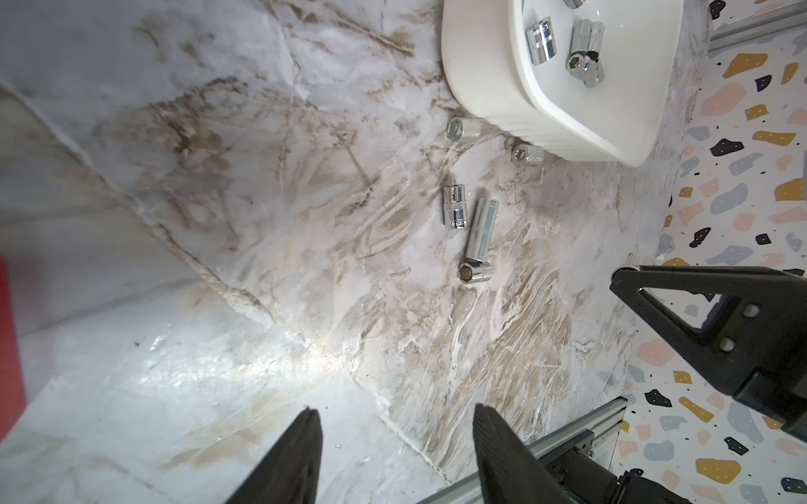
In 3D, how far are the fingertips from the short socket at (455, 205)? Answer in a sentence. Distance is 0.145 m.
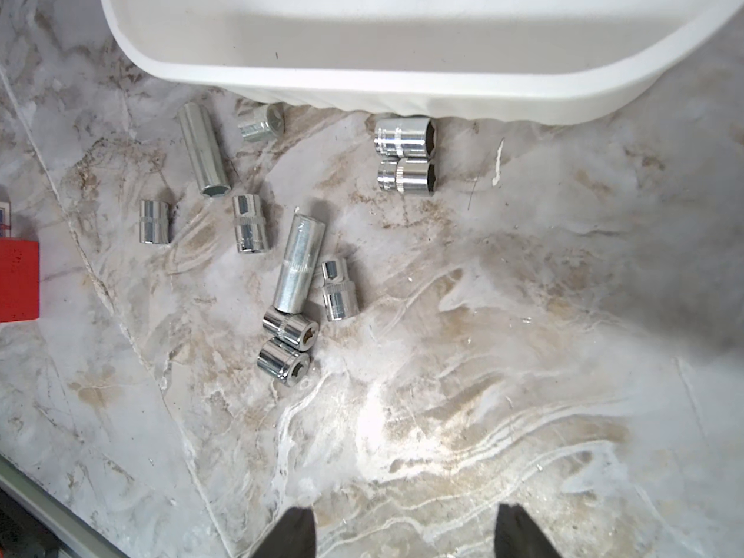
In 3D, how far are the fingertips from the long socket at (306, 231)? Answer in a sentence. Distance is 0.147 m.
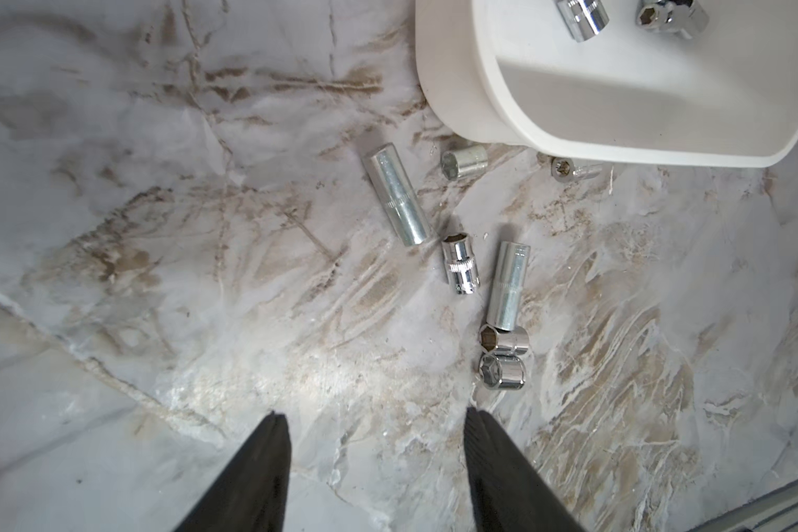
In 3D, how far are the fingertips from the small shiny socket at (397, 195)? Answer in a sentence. Distance is 0.097 m.
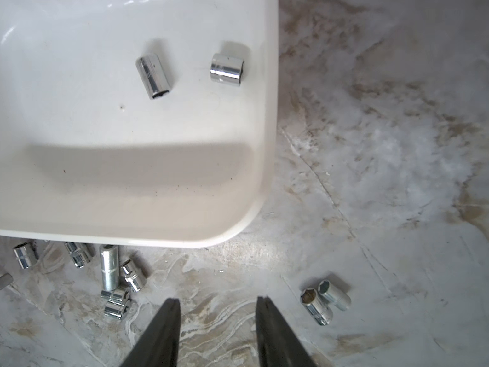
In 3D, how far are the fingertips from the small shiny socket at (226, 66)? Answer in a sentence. Distance is 0.138 m.
